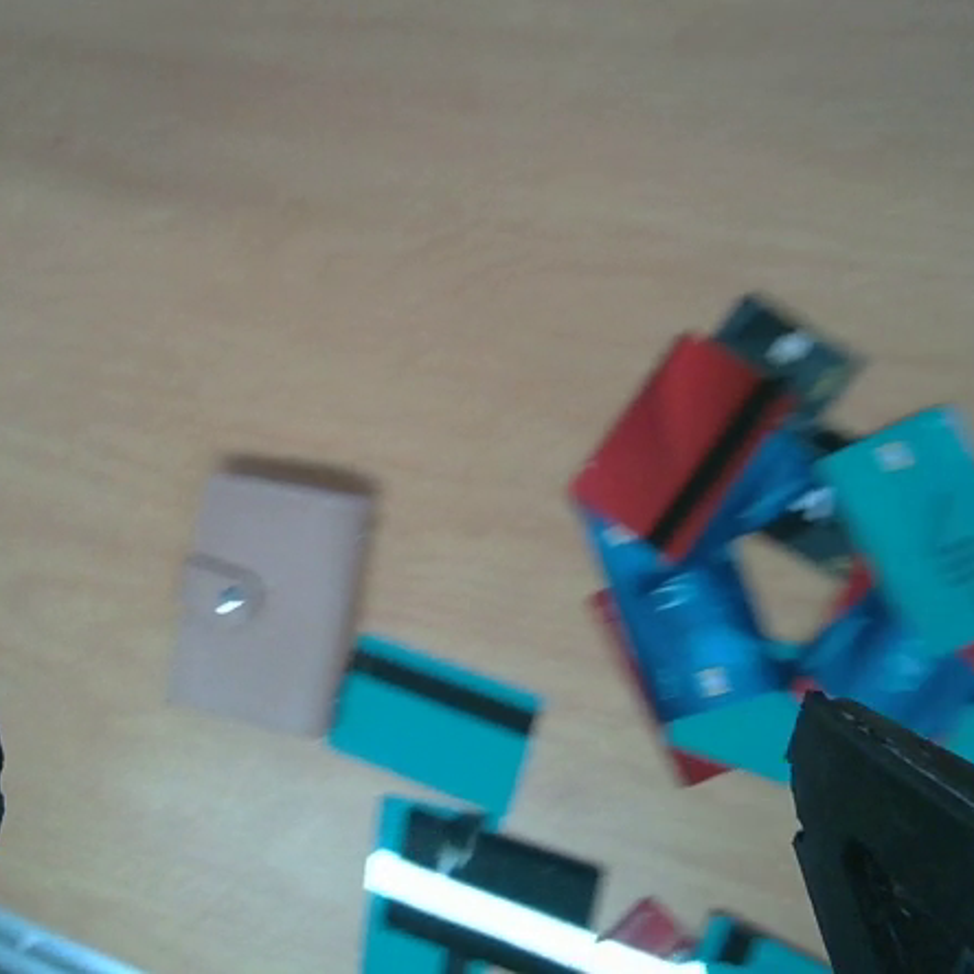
> Sliding the card holder at (273, 569) straight sideways out of the frame, which way is the shorter trip, right or left? Answer in JSON.
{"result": "left"}
> Reading the photo left to right like a line of English text, do you come to the blue credit card at (955, 558) after or before the photo's centre? Answer in JSON.
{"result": "after"}
